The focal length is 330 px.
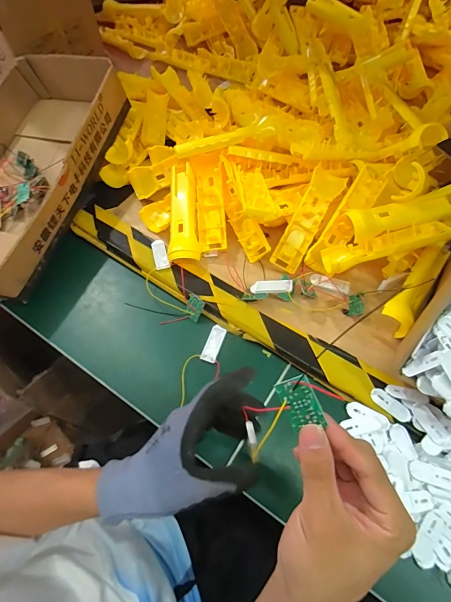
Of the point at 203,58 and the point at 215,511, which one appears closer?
the point at 215,511

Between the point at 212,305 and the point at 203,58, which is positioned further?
the point at 203,58

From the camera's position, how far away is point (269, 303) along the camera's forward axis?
0.48 metres

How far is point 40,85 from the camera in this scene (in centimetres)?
62.3

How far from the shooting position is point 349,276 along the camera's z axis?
50.8 cm

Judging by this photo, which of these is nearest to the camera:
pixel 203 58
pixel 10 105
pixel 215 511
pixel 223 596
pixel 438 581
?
pixel 438 581

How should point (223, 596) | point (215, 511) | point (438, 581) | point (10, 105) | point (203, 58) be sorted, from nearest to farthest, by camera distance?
point (438, 581)
point (223, 596)
point (215, 511)
point (10, 105)
point (203, 58)

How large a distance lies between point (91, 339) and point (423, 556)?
0.46 meters

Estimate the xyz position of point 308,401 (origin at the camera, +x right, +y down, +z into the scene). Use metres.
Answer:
(0.054, 0.065, 0.217)

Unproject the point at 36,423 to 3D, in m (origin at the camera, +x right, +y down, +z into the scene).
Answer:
(-0.614, 0.398, 1.080)

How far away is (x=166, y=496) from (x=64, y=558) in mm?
181

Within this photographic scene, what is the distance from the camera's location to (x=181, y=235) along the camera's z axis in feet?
1.61

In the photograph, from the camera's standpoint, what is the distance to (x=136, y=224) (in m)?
0.55

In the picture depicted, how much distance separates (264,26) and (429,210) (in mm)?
635

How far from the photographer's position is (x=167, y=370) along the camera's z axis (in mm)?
442

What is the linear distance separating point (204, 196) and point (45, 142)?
0.33m

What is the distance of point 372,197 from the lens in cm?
49.2

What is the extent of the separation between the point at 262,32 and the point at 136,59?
310mm

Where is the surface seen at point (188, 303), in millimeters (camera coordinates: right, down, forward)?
(-53, 4, 480)

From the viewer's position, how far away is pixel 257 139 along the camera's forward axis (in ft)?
1.70

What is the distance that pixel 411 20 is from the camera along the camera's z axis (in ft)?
2.37

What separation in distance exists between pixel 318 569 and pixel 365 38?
3.082 feet

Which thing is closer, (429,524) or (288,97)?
(429,524)
